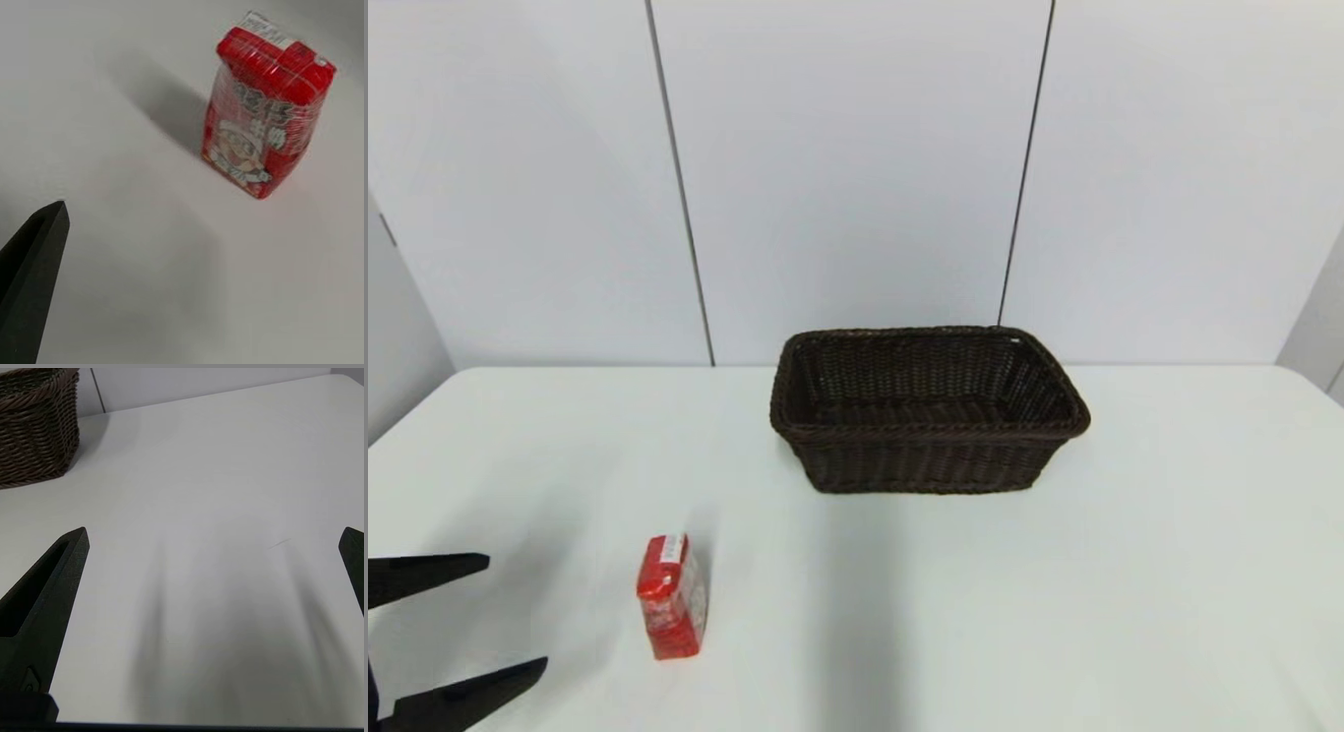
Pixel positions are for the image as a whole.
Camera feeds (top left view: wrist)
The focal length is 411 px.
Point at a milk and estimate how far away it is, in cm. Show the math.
Position in the image: (265, 105)
Edge pixels: (215, 79), (310, 140)
Size in pixels = sqrt((310 - 215)^2 + (140 - 79)^2) = 113 px
True size: about 5.3 cm
Distance from the camera = focal length * true size / size in pixels = 411 * 5.3 / 113 = 19.3 cm
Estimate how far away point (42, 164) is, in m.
0.252
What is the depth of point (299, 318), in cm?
21.7
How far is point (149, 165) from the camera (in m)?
0.252
